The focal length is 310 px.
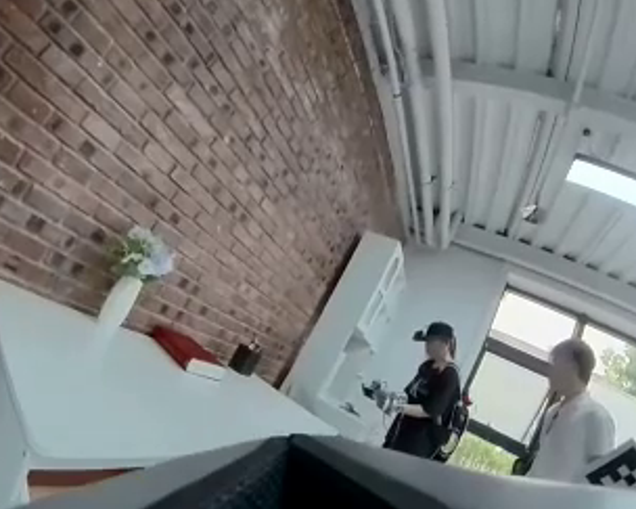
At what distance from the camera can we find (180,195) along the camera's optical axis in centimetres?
101.8

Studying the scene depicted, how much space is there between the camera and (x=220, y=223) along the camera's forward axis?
47.75 inches

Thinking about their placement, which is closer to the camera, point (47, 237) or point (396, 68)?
point (47, 237)

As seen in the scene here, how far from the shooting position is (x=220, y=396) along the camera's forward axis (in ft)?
2.853

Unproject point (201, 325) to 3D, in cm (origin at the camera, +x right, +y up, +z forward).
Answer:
(-50.1, -30.6, 128.4)

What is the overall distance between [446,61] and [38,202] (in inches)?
73.37

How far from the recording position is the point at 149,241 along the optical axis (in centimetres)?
82.5

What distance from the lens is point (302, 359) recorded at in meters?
2.025

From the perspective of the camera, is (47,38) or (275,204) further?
(275,204)

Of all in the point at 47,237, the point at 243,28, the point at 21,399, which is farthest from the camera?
the point at 243,28

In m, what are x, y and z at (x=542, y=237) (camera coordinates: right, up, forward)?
(2.247, 0.206, 2.885)

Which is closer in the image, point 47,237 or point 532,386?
point 47,237

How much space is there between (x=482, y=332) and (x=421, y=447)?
65.26 inches

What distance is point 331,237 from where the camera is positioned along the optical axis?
204.8 cm

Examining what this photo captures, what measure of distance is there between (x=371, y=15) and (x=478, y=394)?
3.481 meters

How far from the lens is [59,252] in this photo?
27.94 inches

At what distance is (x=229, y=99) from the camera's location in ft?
3.486

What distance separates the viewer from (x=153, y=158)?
89.0 centimetres

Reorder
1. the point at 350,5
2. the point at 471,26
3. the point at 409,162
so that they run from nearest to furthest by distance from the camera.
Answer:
1. the point at 350,5
2. the point at 471,26
3. the point at 409,162

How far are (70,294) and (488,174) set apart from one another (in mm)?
3003

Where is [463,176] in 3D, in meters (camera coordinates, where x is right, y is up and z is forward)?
(1.335, 0.722, 2.815)

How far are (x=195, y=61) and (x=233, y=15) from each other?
9.35 inches

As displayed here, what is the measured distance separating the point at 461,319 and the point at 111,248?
3.132m
